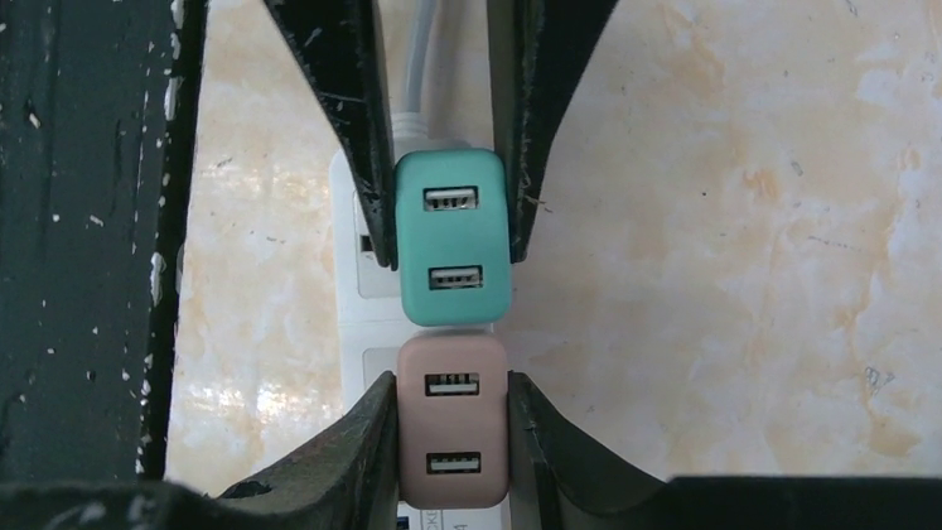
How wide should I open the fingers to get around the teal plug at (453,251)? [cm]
2.4 centimetres
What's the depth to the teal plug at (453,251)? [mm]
122 millimetres
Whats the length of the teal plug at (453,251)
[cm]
3.8 centimetres
